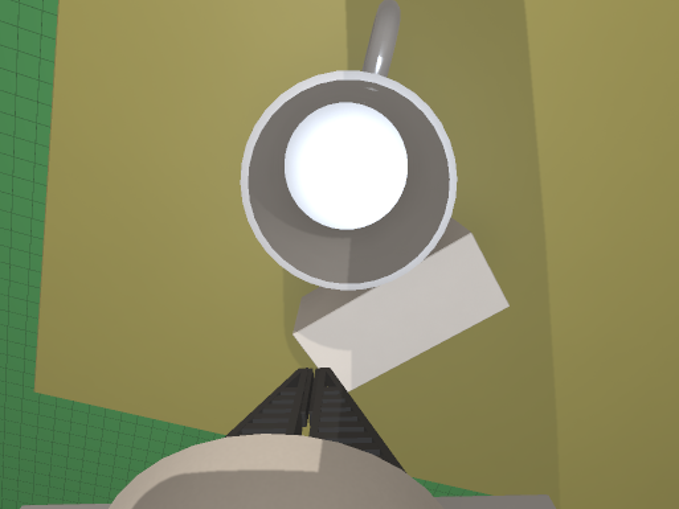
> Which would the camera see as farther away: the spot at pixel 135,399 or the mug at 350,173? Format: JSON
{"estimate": "spot at pixel 135,399"}
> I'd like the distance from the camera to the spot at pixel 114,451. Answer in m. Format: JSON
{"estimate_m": 1.192}
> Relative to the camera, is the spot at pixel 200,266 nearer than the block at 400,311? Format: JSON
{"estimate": false}
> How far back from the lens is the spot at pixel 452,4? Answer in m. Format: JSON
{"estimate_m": 0.231}
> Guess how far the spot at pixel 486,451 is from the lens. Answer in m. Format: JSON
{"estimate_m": 0.328}
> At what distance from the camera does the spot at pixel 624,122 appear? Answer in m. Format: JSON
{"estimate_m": 0.248}
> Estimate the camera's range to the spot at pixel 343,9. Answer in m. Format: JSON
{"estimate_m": 0.232}
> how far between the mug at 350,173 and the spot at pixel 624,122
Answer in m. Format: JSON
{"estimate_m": 0.183}
